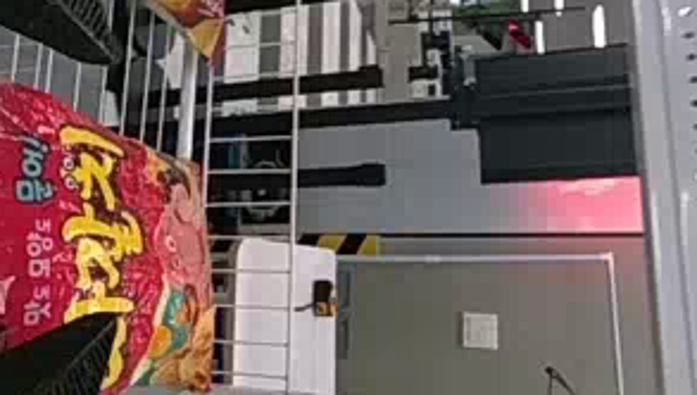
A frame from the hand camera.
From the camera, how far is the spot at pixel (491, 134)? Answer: Looks like 1.33 m.
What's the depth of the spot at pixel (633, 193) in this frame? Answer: 1.88 m from the camera.
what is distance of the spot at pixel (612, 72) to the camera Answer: It's roughly 1.27 m from the lens.
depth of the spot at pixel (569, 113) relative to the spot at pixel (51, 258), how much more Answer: Around 1.07 m, I think.
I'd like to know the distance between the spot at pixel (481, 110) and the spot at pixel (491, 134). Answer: Just about 0.10 m.
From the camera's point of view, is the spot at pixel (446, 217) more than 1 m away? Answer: Yes
